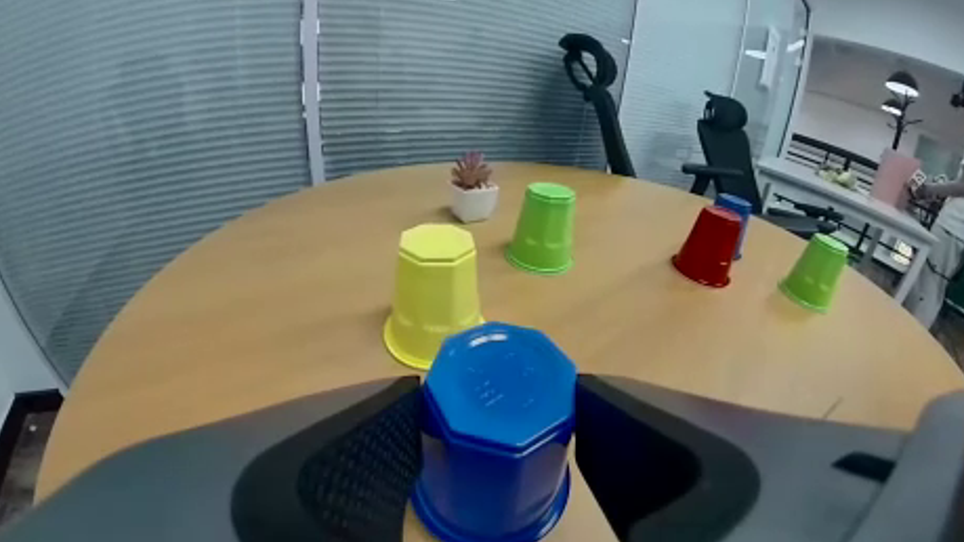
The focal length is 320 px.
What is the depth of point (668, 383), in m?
0.19
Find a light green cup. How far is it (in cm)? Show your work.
Pixel: (545, 238)
Edges: (518, 226), (573, 229)
Apparent span = √((573 − 518)² + (229 − 226)²) = 55 px
Physical span ≈ 5.4 cm
Distance from the camera = focal length × physical span ÷ apparent span = 320 × 5.4 ÷ 55 = 31.4 cm
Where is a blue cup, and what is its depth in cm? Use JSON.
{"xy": [496, 425], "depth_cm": 7.8}
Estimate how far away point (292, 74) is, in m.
0.63
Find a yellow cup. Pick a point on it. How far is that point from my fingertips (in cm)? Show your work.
Where the fingertips would meet: at (520, 372), depth ≈ 11.0 cm
Yellow cup: at (437, 301), depth ≈ 18.2 cm
Forward = object depth − fingertip depth = 18.2 − 11.0 = 7.2 cm
Right of the fingertips ≈ -4.4 cm
Down from the fingertips ≈ -0.9 cm
Straight-line distance = √(forward² + right² + down²) = √(7.2² + (-4.4)² + (-0.9)²) = 8.5 cm
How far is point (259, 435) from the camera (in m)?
0.05
